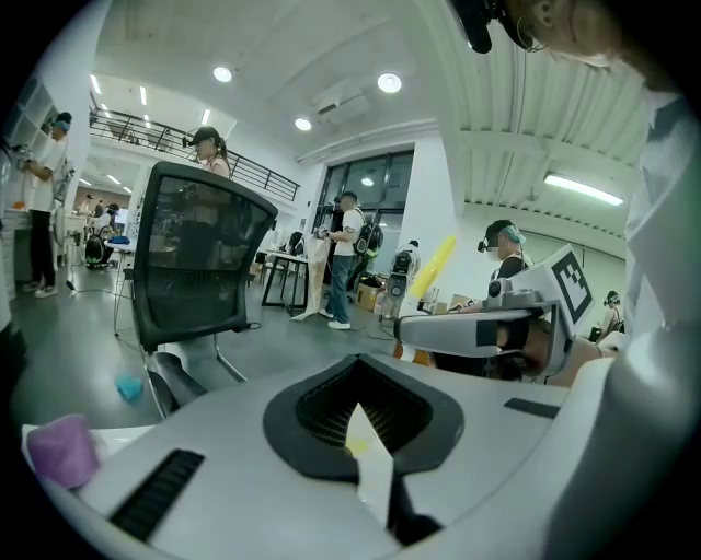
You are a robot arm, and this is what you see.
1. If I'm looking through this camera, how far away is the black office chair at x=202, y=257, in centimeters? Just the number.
47.8
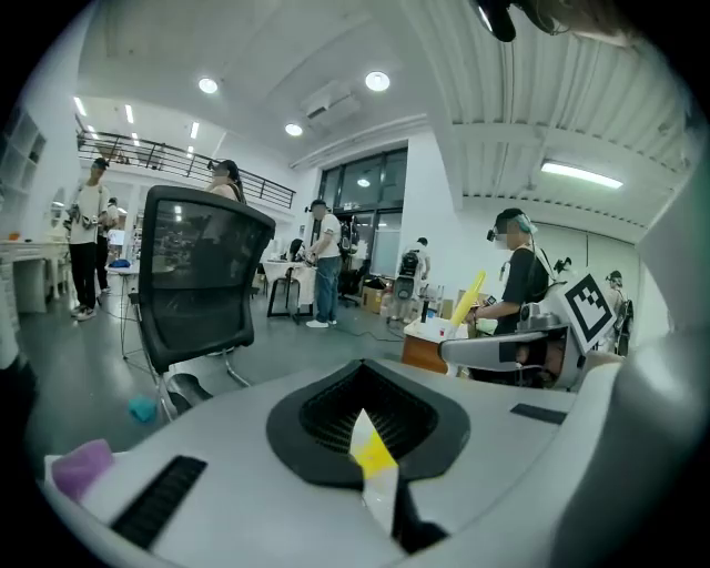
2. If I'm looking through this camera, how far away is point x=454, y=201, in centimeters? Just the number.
292.4
